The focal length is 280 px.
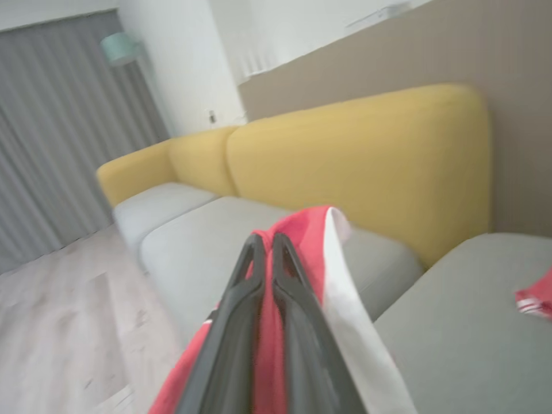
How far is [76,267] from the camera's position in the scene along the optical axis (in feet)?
7.262

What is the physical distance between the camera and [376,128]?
76.1 centimetres

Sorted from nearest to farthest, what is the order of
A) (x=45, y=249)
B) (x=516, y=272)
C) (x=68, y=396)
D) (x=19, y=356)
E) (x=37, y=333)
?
(x=516, y=272) < (x=68, y=396) < (x=19, y=356) < (x=37, y=333) < (x=45, y=249)

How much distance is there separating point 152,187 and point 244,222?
5.766 feet

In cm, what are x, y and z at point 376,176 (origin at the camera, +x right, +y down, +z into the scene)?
(28.1, -8.3, 79.4)

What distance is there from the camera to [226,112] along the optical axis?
2024mm

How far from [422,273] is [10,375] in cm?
181.1

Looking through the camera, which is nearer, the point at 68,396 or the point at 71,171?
the point at 68,396

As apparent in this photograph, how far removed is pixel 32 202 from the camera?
8.981 ft

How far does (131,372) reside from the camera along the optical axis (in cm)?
102.5

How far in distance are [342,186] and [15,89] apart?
11.075 ft

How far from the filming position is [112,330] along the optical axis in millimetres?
1298

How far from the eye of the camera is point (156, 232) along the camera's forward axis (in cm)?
132.2

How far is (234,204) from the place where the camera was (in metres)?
1.350

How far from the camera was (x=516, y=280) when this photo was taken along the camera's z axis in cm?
48.8

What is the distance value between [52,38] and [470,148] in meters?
3.707

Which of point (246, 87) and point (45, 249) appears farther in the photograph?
point (45, 249)

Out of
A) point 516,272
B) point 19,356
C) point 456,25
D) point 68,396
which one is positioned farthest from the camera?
point 19,356

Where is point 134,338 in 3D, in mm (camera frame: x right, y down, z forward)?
(-636, 591, 1203)

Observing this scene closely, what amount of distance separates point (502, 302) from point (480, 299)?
29mm

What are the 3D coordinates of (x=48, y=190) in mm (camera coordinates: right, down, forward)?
(-2374, -180, 2803)

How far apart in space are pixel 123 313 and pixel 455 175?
1.557 meters

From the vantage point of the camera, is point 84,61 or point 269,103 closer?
point 269,103
